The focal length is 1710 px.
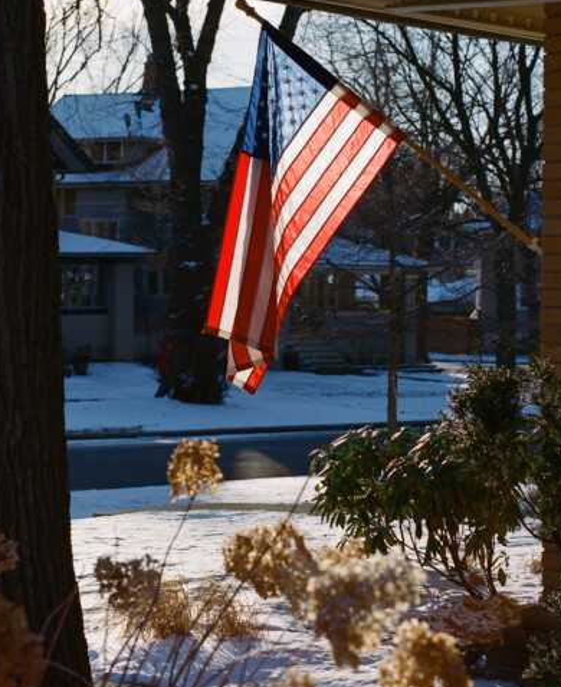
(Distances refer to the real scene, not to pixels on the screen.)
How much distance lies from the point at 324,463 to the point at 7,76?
4659mm

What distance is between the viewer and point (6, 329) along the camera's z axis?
614 cm

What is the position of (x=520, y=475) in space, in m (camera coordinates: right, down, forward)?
(1.26, 0.69, 9.02)

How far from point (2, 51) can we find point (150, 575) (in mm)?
2918

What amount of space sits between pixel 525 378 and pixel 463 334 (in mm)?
51180

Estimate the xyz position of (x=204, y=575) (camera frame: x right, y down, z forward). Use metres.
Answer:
(-0.50, 1.54, 11.40)

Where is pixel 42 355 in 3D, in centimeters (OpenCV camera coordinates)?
(-87, 4, 629)

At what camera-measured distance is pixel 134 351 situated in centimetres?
4997

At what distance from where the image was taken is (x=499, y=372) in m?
8.94

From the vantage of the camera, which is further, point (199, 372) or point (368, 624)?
point (199, 372)

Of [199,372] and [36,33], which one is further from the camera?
[199,372]

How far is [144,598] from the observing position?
4.12m

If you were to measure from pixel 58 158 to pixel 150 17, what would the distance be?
1201 centimetres

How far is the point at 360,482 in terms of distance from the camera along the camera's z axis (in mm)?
9825

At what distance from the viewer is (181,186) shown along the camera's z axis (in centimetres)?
3505

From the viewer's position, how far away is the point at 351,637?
2708 mm

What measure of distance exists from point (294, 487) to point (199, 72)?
1635cm

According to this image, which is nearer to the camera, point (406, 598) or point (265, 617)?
point (406, 598)

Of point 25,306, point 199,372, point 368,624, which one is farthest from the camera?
point 199,372

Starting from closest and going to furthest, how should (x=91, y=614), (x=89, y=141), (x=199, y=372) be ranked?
(x=91, y=614), (x=199, y=372), (x=89, y=141)

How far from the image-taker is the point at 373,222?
3679 centimetres

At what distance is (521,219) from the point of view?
37.0 m

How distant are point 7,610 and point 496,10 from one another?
26.3 feet
